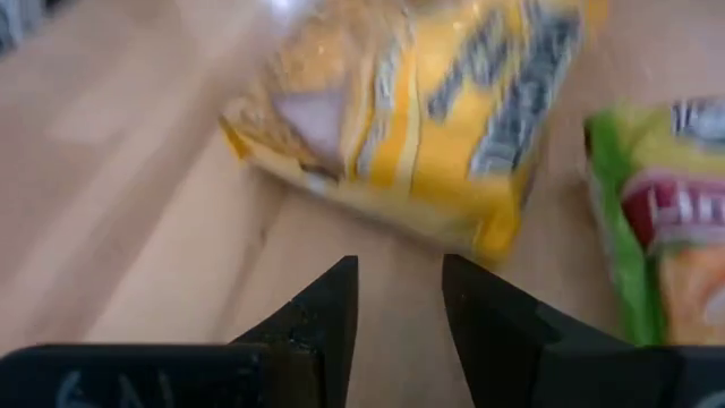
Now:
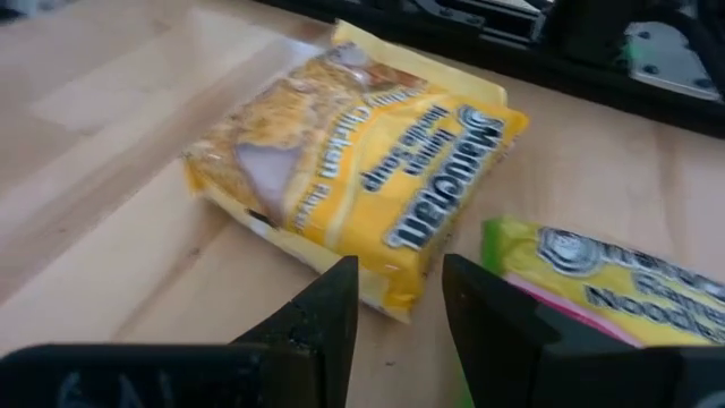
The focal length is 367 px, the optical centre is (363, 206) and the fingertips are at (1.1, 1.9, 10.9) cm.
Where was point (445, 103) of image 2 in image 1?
[505, 1]
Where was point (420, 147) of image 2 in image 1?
[487, 54]
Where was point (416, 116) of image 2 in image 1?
[473, 21]
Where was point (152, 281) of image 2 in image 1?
[230, 270]
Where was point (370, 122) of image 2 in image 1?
[421, 38]
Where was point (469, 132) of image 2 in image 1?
[541, 27]
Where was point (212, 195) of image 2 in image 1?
[260, 159]
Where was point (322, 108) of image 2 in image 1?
[360, 34]
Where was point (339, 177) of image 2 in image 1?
[398, 107]
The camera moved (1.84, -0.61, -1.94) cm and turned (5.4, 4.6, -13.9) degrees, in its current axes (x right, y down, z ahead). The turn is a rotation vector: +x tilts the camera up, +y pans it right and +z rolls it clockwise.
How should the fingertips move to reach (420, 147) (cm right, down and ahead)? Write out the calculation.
Same point in image 1: (487, 54)
Lens distortion: small
With the camera's turn undone = (487, 54) rotated by (-5.4, -4.6, 13.9) degrees = (479, 125)
Shift in x = 479 - 420 = 59 px
Pixels from centre = 479 - 363 = 116 px
Depth = (focal length · move right - pixels from centre · move ahead) / shift = (367 · 1.84 - 116 · (-1.94)) / 59 = (675.28 - (-225.04)) / 59 = 900.32 / 59 = 15.3 cm
Right of the camera = (x - centre x) · depth / focal length = (420 - 363) · 15.3 / 367 = 2.4 cm
Down from the camera = (y - centre y) · depth / focal length = (147 - 206) · 15.3 / 367 = -2.5 cm
From the fingertips = (right, down, depth) - fingertips = (2.4, -2.5, 15.3) - (1.1, 1.9, 10.9) = (1.3, -4.4, 4.4) cm
Between the fingers? no
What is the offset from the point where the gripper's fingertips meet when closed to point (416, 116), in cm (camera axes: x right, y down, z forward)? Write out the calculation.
Same point in image 1: (473, 21)
Lens distortion: small
With the camera's turn undone = (473, 21) rotated by (-5.4, -4.6, 13.9) degrees = (473, 92)
Shift in x = 473 - 416 = 57 px
Pixels from centre = 473 - 363 = 110 px
Depth = (focal length · move right - pixels from centre · move ahead) / shift = (367 · 1.84 - 110 · (-1.94)) / 57 = (675.28 - (-213.4)) / 57 = 888.68 / 57 = 15.6 cm
Right of the camera = (x - centre x) · depth / focal length = (416 - 363) · 15.6 / 367 = 2.3 cm
Down from the camera = (y - centre y) · depth / focal length = (116 - 206) · 15.6 / 367 = -3.8 cm
From the fingertips = (right, down, depth) - fingertips = (2.3, -3.8, 15.6) - (1.1, 1.9, 10.9) = (1.2, -5.7, 4.7) cm
Between the fingers? no
